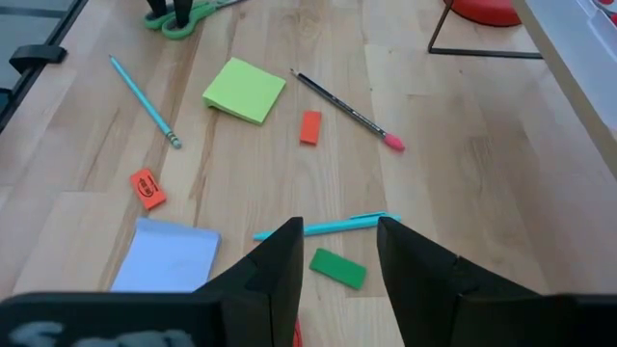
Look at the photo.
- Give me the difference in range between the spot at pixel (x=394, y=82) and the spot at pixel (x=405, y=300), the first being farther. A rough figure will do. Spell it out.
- thirteen inches
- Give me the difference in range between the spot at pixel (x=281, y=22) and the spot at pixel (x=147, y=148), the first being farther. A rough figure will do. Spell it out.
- five inches
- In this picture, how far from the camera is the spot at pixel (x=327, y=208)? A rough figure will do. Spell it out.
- twelve inches
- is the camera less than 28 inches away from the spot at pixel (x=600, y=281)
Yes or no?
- yes
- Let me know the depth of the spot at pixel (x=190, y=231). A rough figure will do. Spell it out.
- eleven inches
